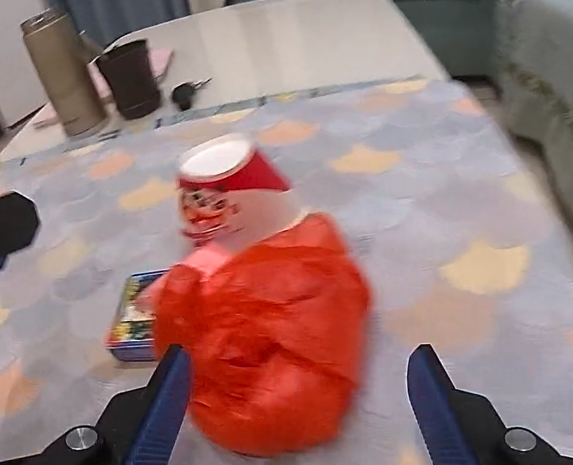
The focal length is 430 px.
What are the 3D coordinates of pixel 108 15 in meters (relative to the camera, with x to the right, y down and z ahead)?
(-0.985, -1.198, 2.018)

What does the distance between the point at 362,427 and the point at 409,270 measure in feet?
0.341

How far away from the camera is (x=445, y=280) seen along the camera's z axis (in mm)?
244

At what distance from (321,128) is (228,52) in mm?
356

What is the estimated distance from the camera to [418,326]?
8.85 inches

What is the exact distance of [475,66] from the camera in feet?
3.794

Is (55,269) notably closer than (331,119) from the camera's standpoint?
Yes

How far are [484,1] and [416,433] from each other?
3.964 feet

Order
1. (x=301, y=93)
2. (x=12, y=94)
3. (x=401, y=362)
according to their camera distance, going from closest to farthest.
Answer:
(x=401, y=362)
(x=301, y=93)
(x=12, y=94)

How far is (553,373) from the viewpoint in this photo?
181mm

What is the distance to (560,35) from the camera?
0.629 meters

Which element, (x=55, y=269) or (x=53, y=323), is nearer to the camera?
(x=53, y=323)

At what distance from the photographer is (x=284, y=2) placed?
89.9 centimetres

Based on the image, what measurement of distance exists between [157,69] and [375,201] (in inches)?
20.30

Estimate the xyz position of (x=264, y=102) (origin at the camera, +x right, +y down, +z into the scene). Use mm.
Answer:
(-26, -148, 476)

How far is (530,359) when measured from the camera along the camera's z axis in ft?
0.629

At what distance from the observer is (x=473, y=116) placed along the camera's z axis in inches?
14.30

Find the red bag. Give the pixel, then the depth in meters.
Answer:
(265, 349), 0.180 meters

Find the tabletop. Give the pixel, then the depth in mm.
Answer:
(444, 244), 264 mm
